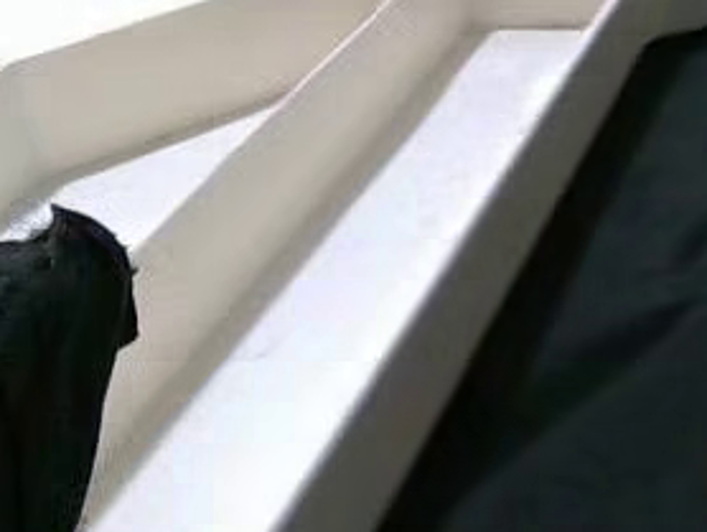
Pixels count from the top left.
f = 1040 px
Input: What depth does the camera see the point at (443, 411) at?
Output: 20.0 cm
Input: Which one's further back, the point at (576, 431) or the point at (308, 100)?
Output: The point at (308, 100)
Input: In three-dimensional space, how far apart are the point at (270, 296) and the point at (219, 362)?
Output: 2.1 cm
